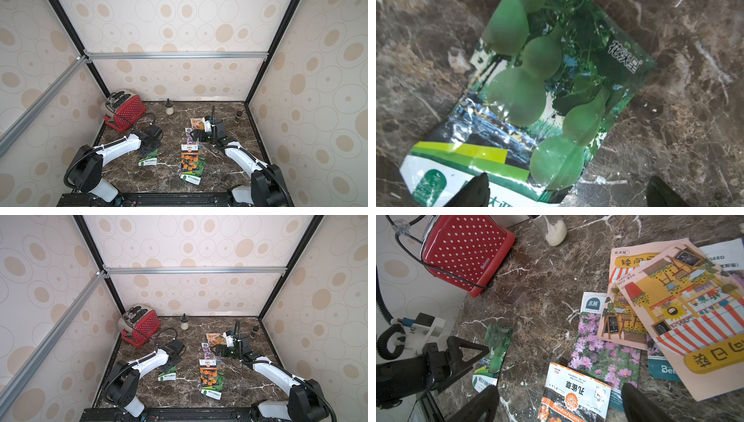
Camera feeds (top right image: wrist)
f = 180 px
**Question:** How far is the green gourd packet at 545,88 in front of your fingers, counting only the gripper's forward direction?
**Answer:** 5.1 cm

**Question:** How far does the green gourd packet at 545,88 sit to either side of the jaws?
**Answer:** Left: 1.3 cm

